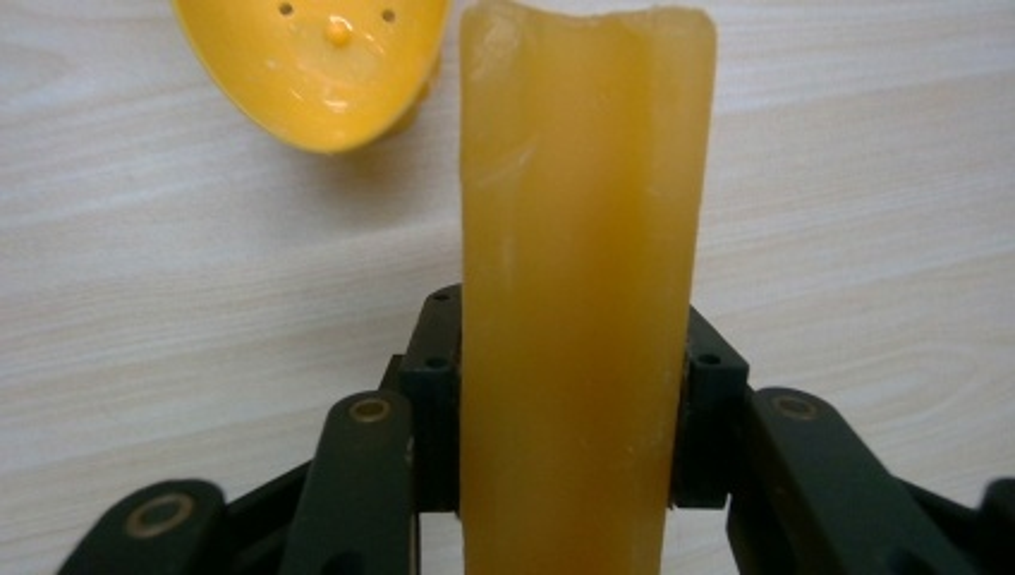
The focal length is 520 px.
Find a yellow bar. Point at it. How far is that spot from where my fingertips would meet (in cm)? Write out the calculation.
Where the fingertips would meet: pixel (551, 322), depth: about 11.4 cm
Yellow bar: pixel (587, 89), depth: about 6.2 cm
Ahead = object depth - fingertip depth = 6.2 - 11.4 = -5.2 cm
Right of the fingertips: about 0.0 cm
Down from the fingertips: about -3.1 cm
Straight-line distance = sqrt(ahead^2 + right^2 + down^2) = sqrt((-5.2)^2 + 0.0^2 + (-3.1)^2) = 6.1 cm
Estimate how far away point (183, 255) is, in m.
0.184
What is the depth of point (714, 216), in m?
0.214
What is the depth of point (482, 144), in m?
0.063
